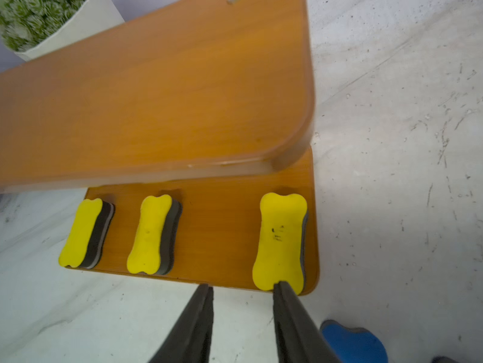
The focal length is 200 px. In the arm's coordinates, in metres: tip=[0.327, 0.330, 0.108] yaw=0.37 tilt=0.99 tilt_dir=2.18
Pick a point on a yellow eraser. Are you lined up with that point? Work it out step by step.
Yellow eraser: pixel (279, 263)
Where the gripper would land if it went straight down: (270, 293)
Offset right in the image: about 0.008 m
Offset up in the image: about 0.018 m
Image right, in the arm's axes = (cos(yaw), sin(yaw)) = (cos(0.37), sin(0.37)) = (0.932, 0.362)
Image up, in the arm's axes = (-sin(yaw), cos(yaw)) = (-0.362, 0.932)
Move = offset right * image right + offset up * image up = 0.008 * (0.932, 0.362) + 0.018 * (-0.362, 0.932) = (0.001, 0.020) m
New position = tip + move = (0.327, 0.330) + (0.001, 0.020) = (0.328, 0.350) m
Distance to move = sqrt(0.001^2 + 0.020^2) = 0.02002 m
Lined up (within 0.02 m)? 0.02002 >= 0.02, so no
